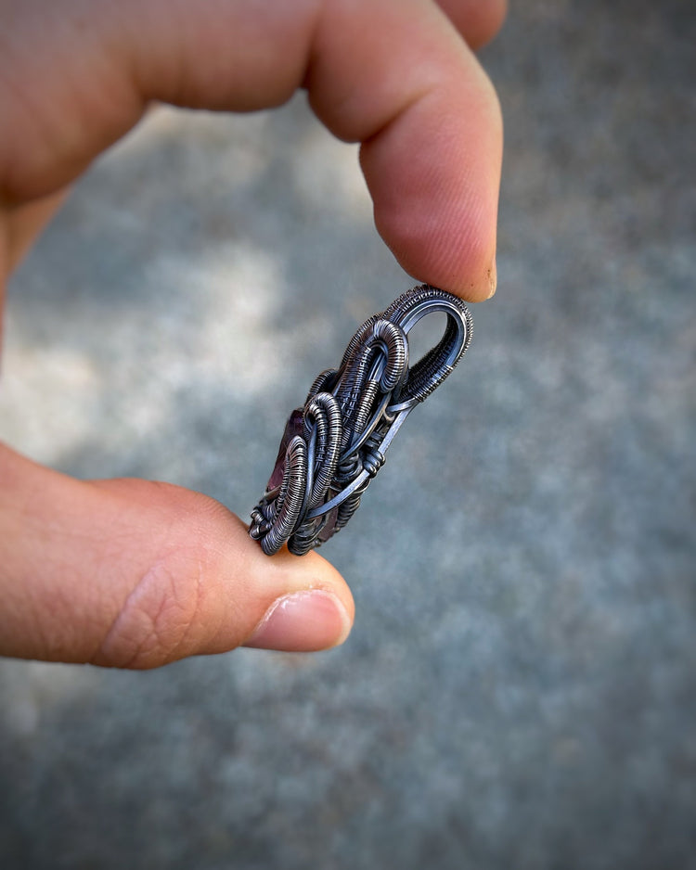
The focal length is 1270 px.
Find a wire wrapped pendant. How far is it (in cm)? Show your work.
Location: (354, 422)
Edges: (264, 550), (445, 292)
Size in pixels = sqrt((445 - 264)^2 + (550 - 292)^2) = 315 px
True size: about 3.7 cm
Depth = focal length * true size / size in pixels = 1270 * 3.7 / 315 = 14.9 cm
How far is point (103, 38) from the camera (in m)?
0.161
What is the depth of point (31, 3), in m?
0.156
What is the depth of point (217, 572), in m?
0.149
